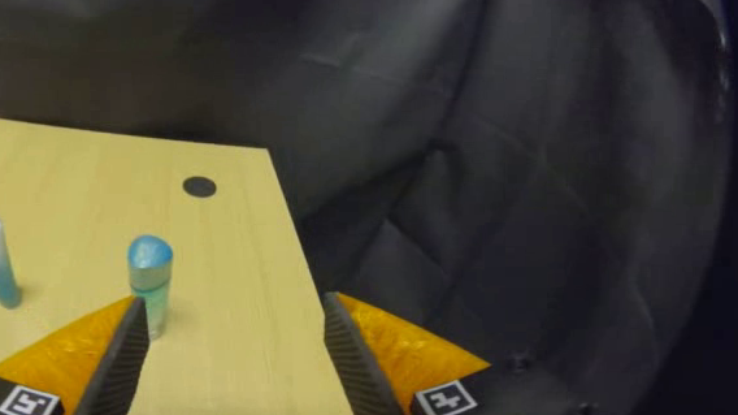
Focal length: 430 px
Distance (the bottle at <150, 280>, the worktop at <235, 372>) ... 16.1 cm
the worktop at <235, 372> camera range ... 38.4 cm
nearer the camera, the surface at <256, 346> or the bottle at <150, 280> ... the bottle at <150, 280>
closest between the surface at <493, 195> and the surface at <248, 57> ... the surface at <248, 57>
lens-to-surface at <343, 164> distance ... 86.7 cm
